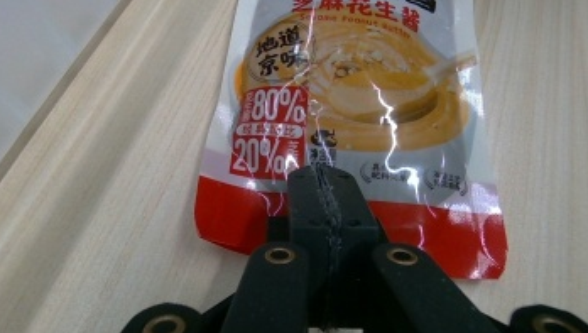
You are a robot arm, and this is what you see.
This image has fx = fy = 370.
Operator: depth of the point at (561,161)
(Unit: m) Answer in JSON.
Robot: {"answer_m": 0.133}
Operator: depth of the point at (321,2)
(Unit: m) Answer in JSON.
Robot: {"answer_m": 0.126}
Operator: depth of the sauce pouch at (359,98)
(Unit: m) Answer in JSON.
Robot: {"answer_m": 0.115}
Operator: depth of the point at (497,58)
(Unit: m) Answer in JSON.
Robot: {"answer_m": 0.151}
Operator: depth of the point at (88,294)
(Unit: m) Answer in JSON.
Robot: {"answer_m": 0.099}
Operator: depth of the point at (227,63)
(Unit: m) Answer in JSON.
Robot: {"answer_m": 0.133}
